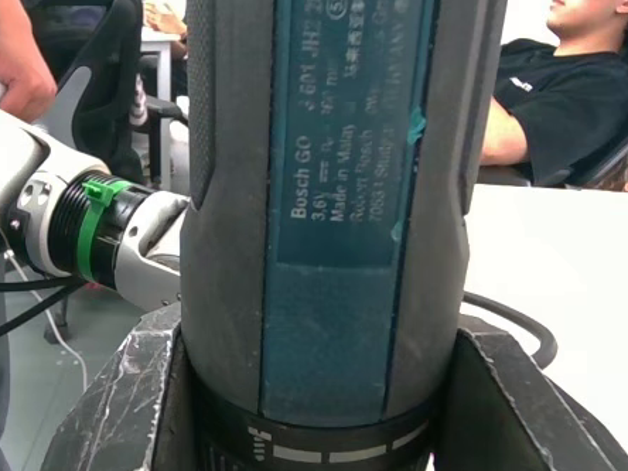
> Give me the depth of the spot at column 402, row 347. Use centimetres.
Estimated at 6.7cm.
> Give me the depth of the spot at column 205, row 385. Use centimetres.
Estimated at 7.2cm.
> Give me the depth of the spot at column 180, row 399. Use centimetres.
Estimated at 6.8cm.
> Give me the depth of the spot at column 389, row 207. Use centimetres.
Estimated at 6.1cm.
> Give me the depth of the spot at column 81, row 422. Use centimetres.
Estimated at 6.1cm.
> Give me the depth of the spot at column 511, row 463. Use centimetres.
Estimated at 6.4cm.
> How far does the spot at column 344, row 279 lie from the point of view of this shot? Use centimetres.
6.2cm, roughly.
